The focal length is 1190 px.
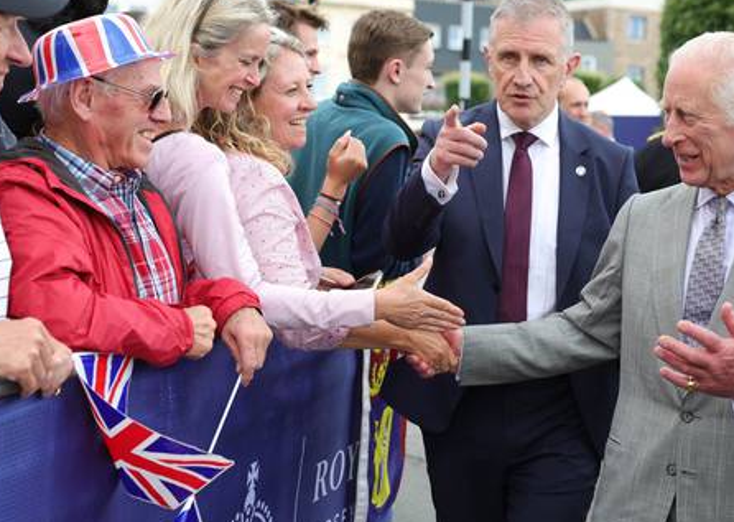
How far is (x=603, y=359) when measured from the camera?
12.5 ft

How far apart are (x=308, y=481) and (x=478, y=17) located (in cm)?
7371

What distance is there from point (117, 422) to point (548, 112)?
88.1 inches

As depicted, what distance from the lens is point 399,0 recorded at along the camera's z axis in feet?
255

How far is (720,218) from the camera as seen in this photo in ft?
11.1

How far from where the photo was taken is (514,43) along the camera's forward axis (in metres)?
4.13

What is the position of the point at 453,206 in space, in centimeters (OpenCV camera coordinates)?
(30, -19, 418)

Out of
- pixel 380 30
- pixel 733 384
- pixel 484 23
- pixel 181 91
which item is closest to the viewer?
pixel 733 384

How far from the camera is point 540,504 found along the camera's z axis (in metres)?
4.07

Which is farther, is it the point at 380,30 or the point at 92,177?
the point at 380,30

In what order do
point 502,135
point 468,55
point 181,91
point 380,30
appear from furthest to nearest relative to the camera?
point 468,55 → point 380,30 → point 502,135 → point 181,91

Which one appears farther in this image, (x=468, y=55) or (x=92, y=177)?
(x=468, y=55)

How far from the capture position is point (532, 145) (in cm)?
421

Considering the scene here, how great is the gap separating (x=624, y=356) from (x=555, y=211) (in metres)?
0.80

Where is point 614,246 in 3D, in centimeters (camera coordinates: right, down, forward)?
(77, -5, 366)

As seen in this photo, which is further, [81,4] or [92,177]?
[81,4]

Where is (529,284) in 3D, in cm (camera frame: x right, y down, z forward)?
(56, 8, 409)

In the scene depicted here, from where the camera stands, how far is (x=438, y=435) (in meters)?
4.24

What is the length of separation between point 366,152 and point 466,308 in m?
1.02

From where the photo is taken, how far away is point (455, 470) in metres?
4.20

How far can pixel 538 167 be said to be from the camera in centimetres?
419

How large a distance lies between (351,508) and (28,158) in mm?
1862

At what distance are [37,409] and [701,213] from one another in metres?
2.00
